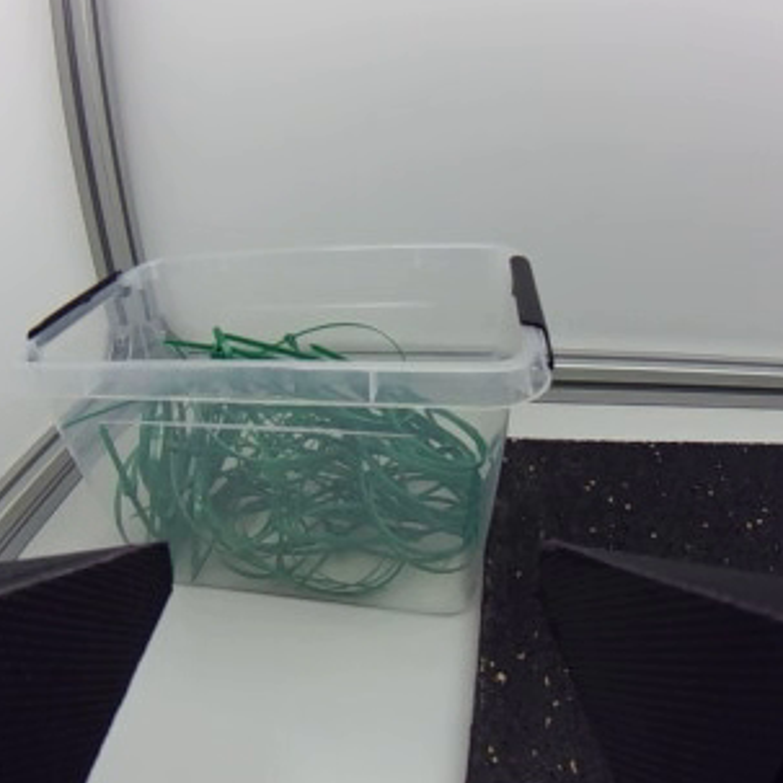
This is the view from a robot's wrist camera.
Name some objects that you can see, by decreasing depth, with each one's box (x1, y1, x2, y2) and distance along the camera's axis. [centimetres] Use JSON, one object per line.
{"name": "green cable", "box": [62, 323, 494, 597], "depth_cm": 29.2}
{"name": "clear plastic bin", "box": [26, 245, 553, 612], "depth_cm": 26.0}

